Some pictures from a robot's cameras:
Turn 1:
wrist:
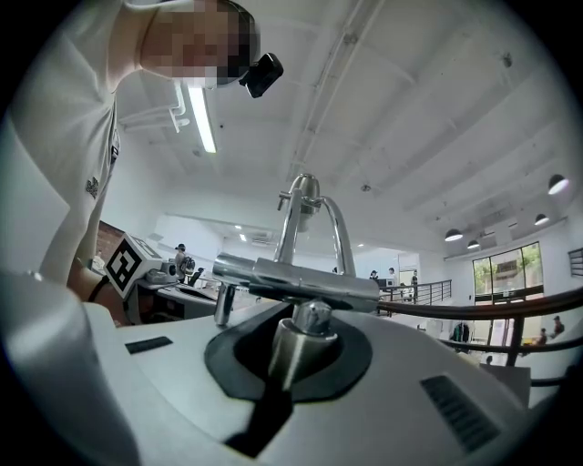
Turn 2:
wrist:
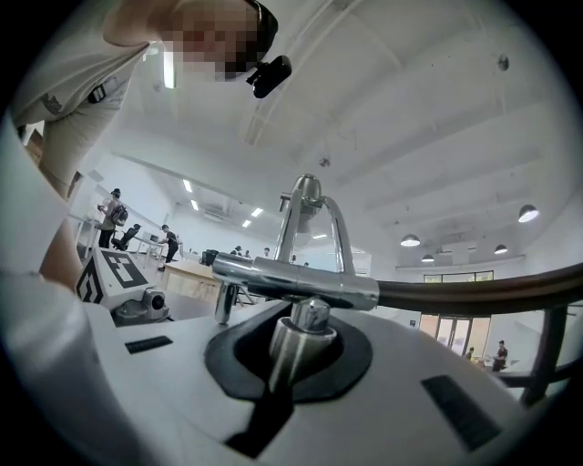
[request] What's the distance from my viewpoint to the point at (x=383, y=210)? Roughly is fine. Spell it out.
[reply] four hundred thirty-three centimetres
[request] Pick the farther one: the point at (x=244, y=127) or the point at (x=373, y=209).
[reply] the point at (x=373, y=209)
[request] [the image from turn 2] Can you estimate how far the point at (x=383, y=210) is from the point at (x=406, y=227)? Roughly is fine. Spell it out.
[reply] one hundred sixty-two centimetres
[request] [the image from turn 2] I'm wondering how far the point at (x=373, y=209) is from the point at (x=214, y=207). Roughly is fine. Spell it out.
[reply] seven hundred seventeen centimetres
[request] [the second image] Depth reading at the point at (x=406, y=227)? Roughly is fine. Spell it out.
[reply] four hundred seventy-two centimetres
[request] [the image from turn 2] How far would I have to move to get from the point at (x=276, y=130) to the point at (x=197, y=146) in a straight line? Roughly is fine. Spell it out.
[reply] one hundred seventy-three centimetres
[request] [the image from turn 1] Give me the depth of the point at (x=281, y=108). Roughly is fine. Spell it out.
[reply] one hundred seventy-seven centimetres
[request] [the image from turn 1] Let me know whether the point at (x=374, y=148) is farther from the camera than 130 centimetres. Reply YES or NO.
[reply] YES
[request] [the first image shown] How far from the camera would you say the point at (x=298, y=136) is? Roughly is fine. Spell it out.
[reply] two hundred eighteen centimetres
